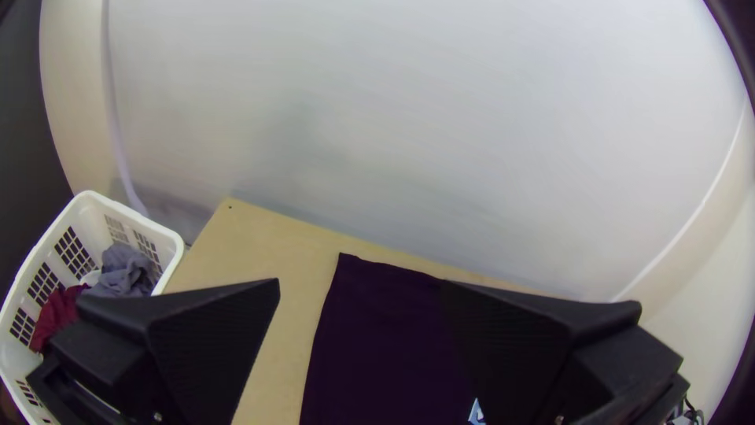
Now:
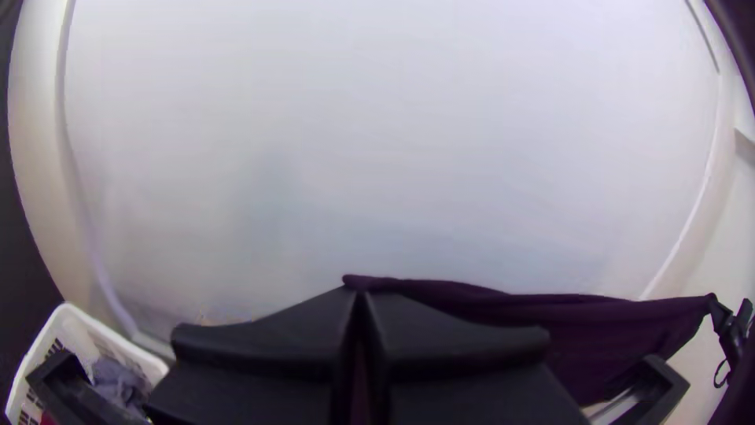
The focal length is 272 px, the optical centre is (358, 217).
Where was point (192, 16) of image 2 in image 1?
out of view
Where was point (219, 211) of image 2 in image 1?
[254, 76]
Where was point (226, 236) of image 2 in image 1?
[256, 102]
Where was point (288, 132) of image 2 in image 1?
[331, 7]
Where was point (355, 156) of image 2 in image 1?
[389, 32]
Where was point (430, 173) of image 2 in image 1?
[454, 57]
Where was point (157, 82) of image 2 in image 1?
out of view
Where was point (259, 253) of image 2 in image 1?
[287, 120]
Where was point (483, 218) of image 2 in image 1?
[499, 111]
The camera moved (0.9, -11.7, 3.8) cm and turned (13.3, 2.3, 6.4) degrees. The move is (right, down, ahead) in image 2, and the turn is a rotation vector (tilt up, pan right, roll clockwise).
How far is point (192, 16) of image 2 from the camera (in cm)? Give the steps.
In image 1: out of view, so can't triangulate
Estimated depth ≈ 25.0 cm
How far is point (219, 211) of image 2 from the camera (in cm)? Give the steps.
In image 1: (254, 76)
Lens distortion: too large to triangulate
Estimated depth ≈ 41.4 cm
